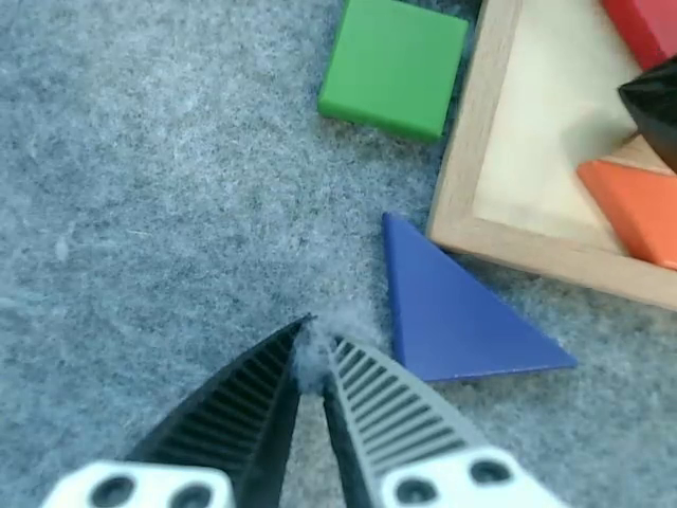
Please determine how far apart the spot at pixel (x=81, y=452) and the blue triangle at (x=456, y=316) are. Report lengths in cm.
10.7 centimetres

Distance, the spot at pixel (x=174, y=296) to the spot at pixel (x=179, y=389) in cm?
2.6 centimetres

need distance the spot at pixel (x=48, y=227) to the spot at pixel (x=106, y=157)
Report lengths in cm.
2.5 centimetres

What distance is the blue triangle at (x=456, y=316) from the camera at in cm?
12.5 centimetres

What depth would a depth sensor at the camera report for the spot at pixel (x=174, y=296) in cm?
13.4 centimetres

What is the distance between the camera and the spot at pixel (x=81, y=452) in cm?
13.0 centimetres

